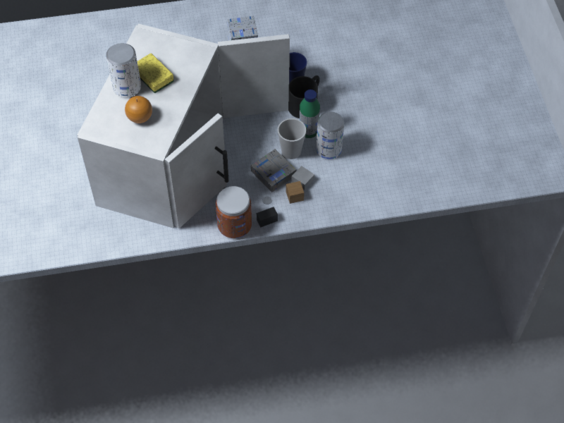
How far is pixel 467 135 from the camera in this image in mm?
2705

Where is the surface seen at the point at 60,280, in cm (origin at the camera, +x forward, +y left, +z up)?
(348.0, 74.6, -23.4)

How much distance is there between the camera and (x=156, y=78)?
7.864 feet

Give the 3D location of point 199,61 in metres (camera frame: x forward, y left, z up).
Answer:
(2.460, 0.195, 0.356)

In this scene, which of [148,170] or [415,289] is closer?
[148,170]

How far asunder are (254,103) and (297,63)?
0.17m

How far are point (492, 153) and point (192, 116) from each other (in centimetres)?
78.6

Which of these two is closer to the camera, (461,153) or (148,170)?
(148,170)

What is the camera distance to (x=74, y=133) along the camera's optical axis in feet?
8.86

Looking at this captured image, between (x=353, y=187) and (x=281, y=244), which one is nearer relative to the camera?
(x=353, y=187)

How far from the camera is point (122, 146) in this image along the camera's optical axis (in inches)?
91.51

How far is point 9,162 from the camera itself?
8.690 ft

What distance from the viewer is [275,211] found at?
8.326 feet

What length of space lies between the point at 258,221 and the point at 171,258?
104.3cm

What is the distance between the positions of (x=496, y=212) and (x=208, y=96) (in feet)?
3.74

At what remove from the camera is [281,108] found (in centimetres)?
273.1

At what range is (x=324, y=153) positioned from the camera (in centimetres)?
263.8

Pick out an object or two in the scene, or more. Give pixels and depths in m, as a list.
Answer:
- bottle (309, 113): 2.608 m
- can (330, 135): 2.570 m
